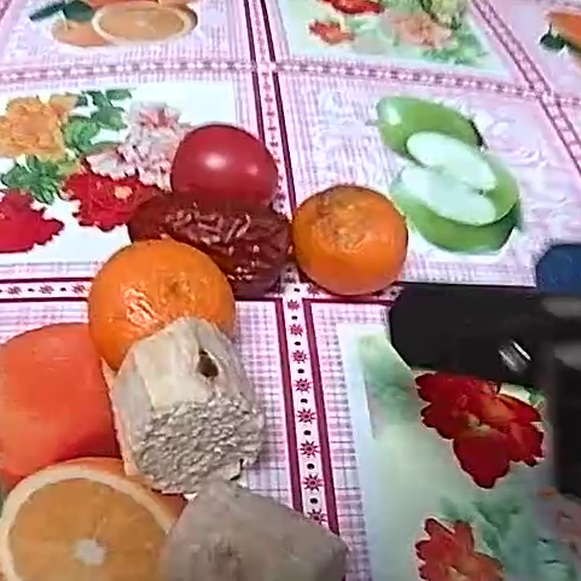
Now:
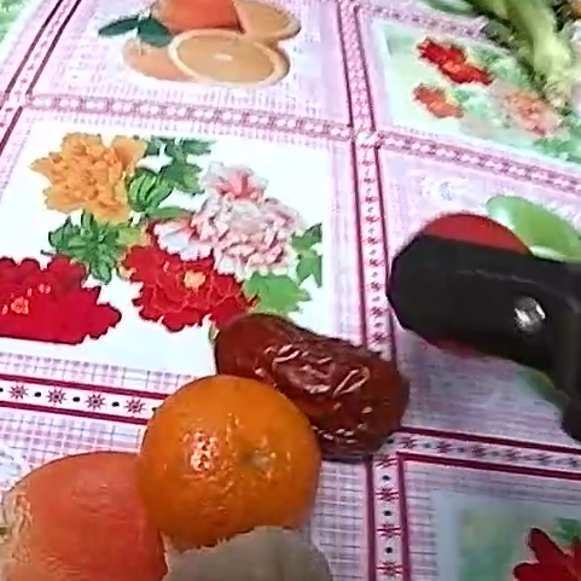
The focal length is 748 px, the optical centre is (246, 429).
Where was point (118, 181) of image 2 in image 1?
[55, 129]
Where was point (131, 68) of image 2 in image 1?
[60, 42]
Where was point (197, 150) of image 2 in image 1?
[120, 96]
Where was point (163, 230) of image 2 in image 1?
[95, 159]
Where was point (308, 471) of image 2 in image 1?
[212, 298]
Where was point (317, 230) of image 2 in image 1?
hidden
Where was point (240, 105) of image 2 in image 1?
[155, 57]
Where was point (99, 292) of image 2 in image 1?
[44, 211]
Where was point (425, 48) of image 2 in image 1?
out of view
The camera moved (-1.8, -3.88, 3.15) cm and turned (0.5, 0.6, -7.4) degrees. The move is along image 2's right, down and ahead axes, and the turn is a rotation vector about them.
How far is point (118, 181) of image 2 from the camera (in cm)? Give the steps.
Same point in image 1: (55, 129)
Lens distortion: too large to triangulate
Depth ≈ 21.7 cm
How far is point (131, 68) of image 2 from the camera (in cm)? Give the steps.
Same point in image 1: (60, 42)
Lens distortion: too large to triangulate
Depth ≈ 25.3 cm
